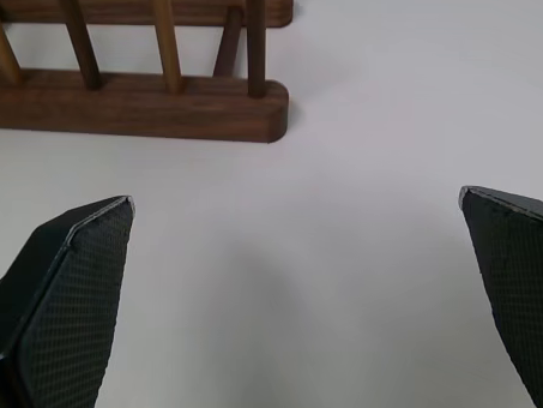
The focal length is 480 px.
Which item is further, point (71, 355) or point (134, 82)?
point (134, 82)

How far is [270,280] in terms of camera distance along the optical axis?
0.524 ft

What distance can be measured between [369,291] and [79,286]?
0.104 metres

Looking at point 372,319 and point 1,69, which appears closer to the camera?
point 372,319

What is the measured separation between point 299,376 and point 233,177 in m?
0.086

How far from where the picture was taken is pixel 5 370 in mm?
56

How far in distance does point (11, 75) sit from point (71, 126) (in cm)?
3.6

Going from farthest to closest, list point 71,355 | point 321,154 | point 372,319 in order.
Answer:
point 321,154
point 372,319
point 71,355

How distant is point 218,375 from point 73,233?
0.272ft

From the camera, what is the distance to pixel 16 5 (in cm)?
27.4

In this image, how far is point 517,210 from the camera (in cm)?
8.3

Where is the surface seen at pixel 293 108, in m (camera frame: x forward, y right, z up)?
(0.225, 0.010, 0.046)

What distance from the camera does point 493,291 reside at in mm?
91

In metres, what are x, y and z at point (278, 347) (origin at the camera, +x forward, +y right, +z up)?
(0.147, 0.002, -0.044)

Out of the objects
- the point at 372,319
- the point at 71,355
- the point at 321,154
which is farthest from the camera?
the point at 321,154

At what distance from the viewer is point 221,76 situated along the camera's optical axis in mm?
221

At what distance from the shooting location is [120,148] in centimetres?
20.7

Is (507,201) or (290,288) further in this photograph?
(290,288)

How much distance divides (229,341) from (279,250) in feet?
0.120

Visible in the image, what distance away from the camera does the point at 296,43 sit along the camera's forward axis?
0.264m

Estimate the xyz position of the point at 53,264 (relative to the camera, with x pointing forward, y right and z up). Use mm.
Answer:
(67, -31, -9)

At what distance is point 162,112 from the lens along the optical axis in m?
0.206

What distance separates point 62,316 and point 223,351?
85 mm
